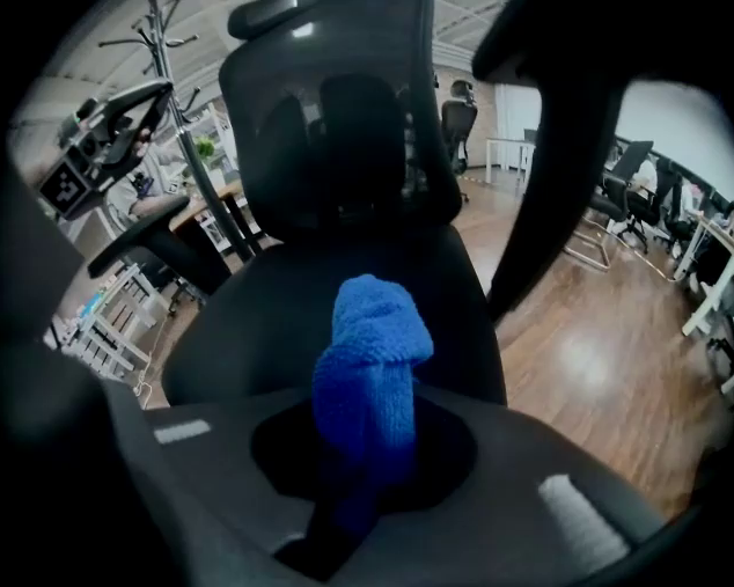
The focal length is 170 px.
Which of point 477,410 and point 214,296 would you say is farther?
point 214,296

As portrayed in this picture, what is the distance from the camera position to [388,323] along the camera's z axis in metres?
0.075

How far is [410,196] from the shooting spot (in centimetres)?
29.2

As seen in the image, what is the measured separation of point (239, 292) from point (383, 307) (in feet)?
1.073

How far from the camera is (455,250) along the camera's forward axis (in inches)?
9.33

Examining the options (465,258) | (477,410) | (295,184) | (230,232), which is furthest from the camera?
(230,232)

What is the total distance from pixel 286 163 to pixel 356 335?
0.375 m

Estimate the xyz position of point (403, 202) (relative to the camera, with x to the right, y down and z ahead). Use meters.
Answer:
(0.068, -0.172, 0.303)

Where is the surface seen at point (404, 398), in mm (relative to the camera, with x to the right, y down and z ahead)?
(15, 43, 65)

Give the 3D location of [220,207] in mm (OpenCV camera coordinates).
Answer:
(-505, -294, 465)

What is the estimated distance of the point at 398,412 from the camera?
62 mm

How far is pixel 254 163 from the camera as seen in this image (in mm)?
281

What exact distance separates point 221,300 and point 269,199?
9.50 inches

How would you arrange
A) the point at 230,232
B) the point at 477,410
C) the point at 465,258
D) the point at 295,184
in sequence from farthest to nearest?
the point at 230,232
the point at 295,184
the point at 465,258
the point at 477,410

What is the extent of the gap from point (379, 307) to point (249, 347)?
0.205 m

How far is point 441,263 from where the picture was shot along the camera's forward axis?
22.6cm

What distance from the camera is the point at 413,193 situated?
11.30 inches

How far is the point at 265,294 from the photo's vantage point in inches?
10.58

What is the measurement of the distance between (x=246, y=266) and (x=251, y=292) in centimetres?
12.9

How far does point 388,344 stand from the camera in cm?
6.7

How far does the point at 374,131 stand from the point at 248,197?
0.315 metres

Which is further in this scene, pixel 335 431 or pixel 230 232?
pixel 230 232

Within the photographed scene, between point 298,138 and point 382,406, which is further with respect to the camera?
point 298,138
